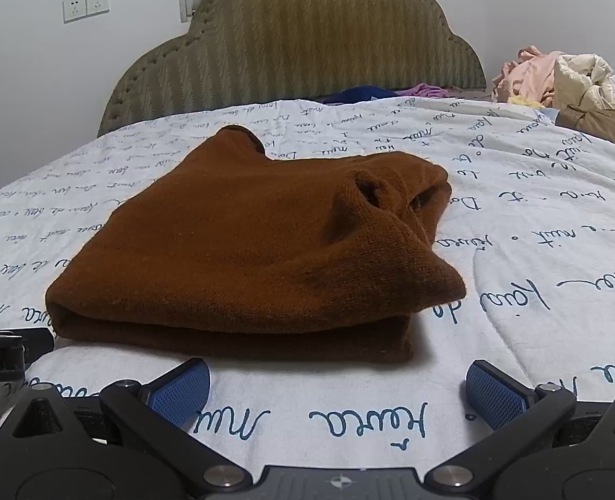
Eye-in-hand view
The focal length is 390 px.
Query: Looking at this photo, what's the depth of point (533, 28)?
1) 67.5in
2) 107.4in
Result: 1
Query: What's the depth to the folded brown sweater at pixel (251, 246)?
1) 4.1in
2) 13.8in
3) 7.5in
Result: 3
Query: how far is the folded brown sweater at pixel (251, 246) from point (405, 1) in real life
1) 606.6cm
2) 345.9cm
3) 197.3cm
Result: 3
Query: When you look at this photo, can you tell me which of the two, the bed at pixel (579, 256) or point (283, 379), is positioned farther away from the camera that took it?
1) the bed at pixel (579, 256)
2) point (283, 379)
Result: 1
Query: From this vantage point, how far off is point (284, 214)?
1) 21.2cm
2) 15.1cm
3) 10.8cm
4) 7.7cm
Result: 1
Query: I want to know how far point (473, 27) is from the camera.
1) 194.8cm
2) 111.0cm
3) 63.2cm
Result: 1
